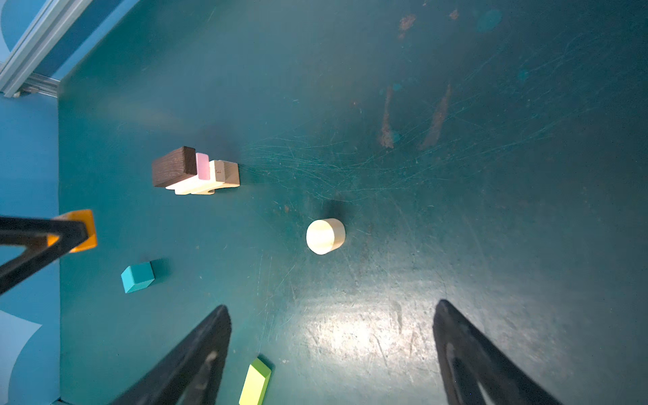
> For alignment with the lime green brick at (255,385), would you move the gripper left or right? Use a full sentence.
Compared with the jaws, the lime green brick at (255,385) is off to the left.
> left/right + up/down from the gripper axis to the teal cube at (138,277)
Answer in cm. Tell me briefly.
Move 29.1 centimeters to the left and 19.3 centimeters down.
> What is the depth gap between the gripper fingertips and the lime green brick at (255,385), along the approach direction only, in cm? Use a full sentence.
Along where the gripper points, the separation between its tips and the lime green brick at (255,385) is 7.7 centimeters.
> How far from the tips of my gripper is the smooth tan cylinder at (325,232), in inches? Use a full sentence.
The straight-line distance between the gripper tips and the smooth tan cylinder at (325,232) is 4.7 inches.
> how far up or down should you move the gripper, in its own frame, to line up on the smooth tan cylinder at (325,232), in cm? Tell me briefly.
You'd move 4.6 centimeters down.
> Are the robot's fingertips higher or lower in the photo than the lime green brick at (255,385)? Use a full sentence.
In the photo, the robot's fingertips appear higher than the lime green brick at (255,385).
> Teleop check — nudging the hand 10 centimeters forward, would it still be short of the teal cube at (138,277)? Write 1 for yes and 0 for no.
1
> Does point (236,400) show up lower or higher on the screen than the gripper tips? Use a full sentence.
Point (236,400) is lower in the image.
